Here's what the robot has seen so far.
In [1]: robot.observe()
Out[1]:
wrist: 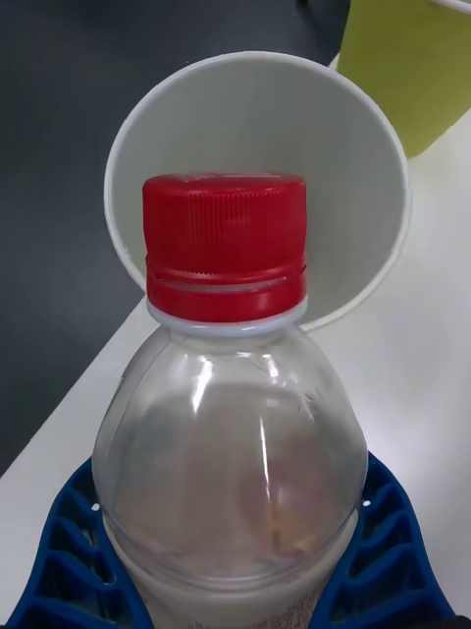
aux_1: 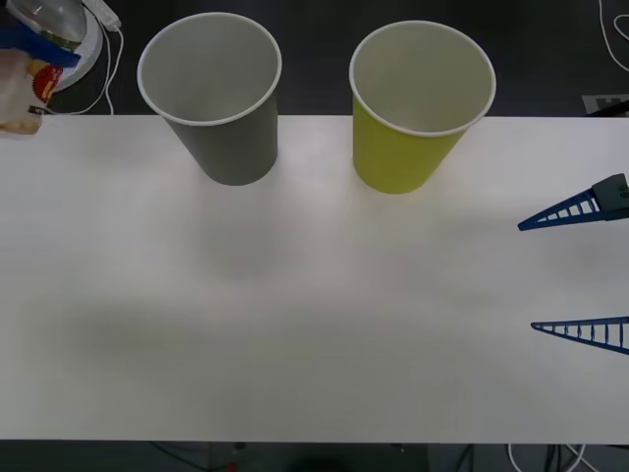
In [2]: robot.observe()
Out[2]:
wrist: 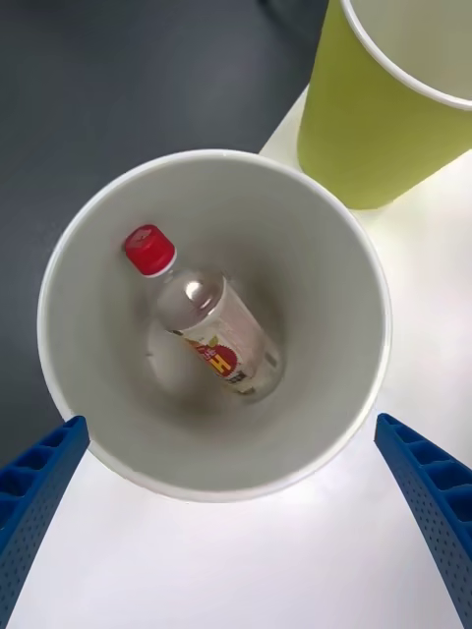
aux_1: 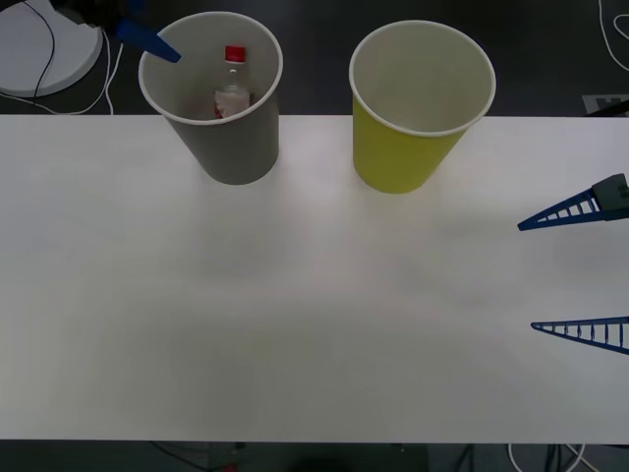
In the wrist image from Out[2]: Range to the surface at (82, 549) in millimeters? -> Approximately 410 mm
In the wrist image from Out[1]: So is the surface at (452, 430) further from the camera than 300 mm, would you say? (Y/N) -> Y
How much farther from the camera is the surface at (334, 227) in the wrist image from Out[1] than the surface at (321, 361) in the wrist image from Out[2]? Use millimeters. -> 48 mm
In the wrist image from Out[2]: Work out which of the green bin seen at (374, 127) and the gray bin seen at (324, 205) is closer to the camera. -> The gray bin
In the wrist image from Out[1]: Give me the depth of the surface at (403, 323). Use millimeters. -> Approximately 478 mm
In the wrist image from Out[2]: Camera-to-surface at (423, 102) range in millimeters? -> Approximately 266 mm
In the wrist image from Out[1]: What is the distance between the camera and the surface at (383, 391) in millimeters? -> Approximately 464 mm
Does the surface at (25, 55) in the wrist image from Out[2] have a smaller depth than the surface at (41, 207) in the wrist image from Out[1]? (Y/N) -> Y
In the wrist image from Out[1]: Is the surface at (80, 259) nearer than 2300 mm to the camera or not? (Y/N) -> Y
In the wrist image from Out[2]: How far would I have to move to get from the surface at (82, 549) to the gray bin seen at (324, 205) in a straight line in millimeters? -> Approximately 423 mm
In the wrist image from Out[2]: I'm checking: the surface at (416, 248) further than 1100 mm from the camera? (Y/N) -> N
